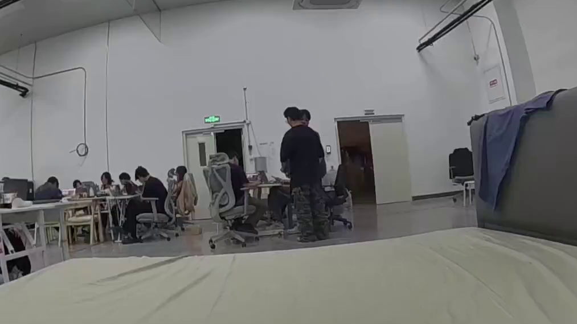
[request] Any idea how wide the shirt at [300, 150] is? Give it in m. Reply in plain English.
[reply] The shirt at [300, 150] is approximately 0.53 metres in width.
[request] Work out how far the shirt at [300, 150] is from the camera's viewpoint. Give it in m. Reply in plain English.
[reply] The shirt at [300, 150] sits 3.77 metres from the camera.
